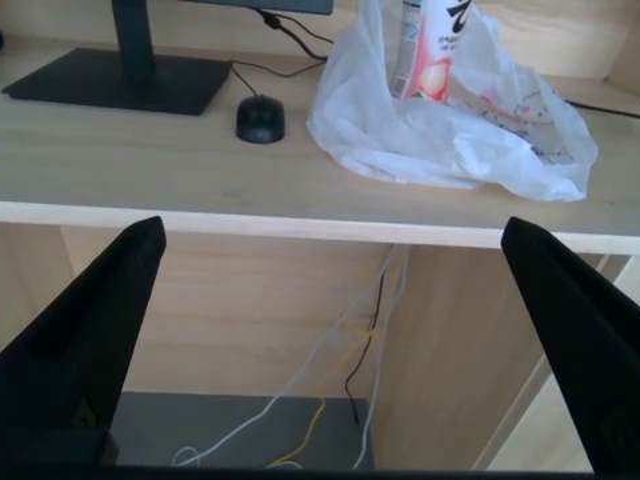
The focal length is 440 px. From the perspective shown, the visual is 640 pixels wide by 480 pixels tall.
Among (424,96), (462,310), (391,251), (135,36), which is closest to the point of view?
(424,96)

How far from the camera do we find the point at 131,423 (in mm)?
1184

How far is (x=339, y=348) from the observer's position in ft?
3.82

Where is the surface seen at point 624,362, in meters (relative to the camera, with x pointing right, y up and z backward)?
(0.057, -0.023, -0.083)

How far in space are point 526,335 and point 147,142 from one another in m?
0.47

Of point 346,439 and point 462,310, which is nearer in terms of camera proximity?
point 462,310

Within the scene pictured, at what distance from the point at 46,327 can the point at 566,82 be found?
887 millimetres

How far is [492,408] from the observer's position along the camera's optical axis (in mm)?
593

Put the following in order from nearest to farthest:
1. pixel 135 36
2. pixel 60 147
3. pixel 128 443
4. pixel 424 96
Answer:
pixel 60 147, pixel 424 96, pixel 135 36, pixel 128 443

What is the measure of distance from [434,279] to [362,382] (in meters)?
0.55

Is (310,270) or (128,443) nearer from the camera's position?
(310,270)

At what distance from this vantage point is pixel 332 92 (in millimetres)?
464

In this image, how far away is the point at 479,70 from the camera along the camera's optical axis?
568 mm

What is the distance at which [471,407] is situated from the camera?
0.65 metres

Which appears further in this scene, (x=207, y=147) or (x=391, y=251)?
(x=391, y=251)

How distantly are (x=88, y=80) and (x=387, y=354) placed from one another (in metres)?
0.86

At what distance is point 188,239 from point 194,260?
0.195 feet

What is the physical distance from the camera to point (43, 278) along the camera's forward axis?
851mm

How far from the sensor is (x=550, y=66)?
79.3 cm

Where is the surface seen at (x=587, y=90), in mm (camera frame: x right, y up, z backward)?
(444, 249, -749)

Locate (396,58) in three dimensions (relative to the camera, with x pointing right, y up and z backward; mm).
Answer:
(82, 193, -475)

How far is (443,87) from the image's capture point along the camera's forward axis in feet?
1.58
